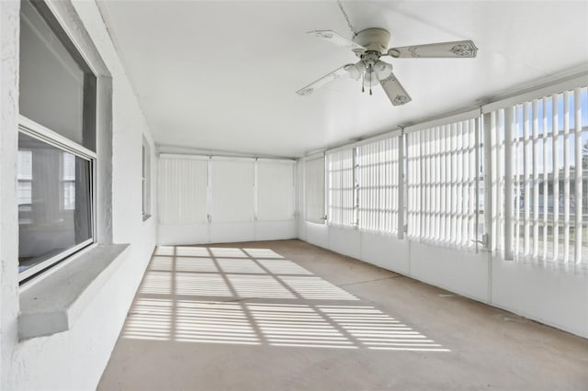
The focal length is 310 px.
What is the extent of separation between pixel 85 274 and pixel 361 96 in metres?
3.42

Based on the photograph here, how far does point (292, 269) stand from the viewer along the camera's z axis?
588 centimetres

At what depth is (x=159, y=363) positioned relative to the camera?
2.55 meters

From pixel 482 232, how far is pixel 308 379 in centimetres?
302

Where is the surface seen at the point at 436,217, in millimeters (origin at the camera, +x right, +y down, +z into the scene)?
(2173, 328, 4664)

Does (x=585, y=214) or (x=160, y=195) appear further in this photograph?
(x=160, y=195)

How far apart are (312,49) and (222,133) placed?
13.3ft

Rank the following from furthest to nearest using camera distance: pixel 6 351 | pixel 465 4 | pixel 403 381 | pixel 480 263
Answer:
pixel 480 263 > pixel 403 381 > pixel 465 4 > pixel 6 351

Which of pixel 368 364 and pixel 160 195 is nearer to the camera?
pixel 368 364

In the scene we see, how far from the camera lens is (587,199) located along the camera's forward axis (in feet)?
9.76

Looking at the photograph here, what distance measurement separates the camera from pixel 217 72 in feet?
10.2

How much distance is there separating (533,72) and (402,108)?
1538mm

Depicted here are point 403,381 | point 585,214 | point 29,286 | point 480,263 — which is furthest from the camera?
point 480,263

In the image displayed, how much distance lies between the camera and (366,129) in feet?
19.1

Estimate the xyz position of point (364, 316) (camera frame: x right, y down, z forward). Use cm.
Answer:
(82, 141, 359)

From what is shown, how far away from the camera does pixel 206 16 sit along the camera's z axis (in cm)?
215

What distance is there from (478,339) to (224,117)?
175 inches

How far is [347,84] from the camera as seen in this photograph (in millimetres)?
3455

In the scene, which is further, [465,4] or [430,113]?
[430,113]

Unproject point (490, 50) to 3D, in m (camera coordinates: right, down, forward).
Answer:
(1.66, -1.22, 2.59)

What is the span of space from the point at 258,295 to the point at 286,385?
6.83 ft

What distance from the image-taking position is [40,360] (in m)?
1.20

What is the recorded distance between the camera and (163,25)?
2.27m
